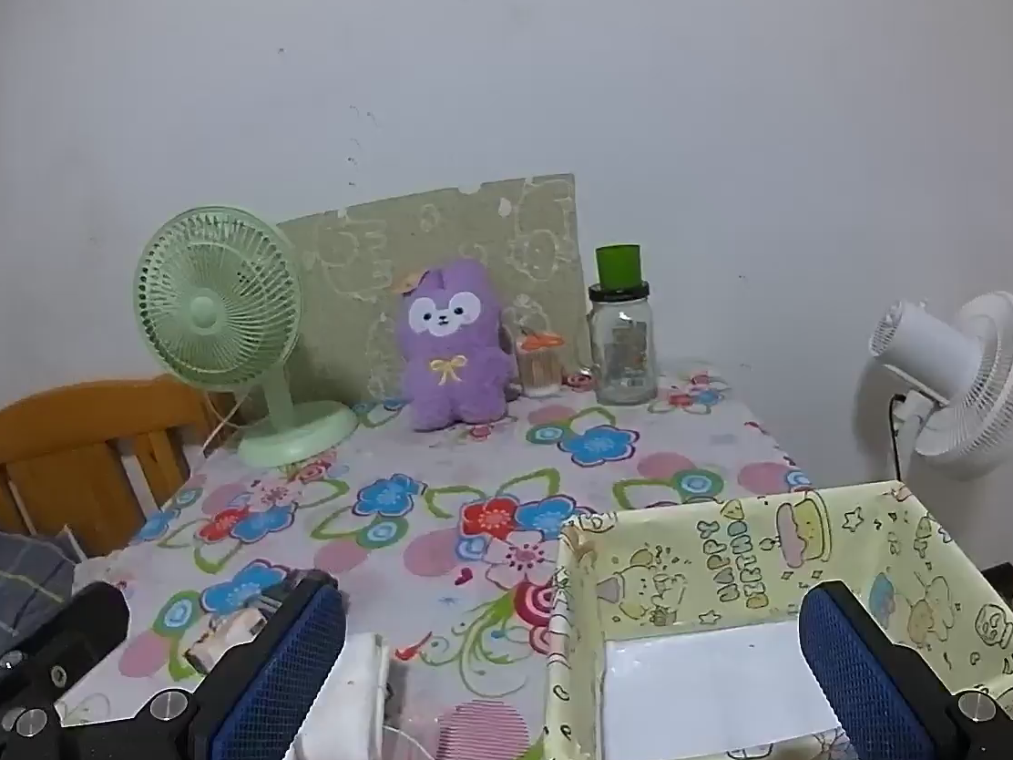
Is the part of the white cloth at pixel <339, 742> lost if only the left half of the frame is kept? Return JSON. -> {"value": "no"}
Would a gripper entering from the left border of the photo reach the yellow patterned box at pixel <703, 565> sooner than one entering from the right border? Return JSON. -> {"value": "no"}
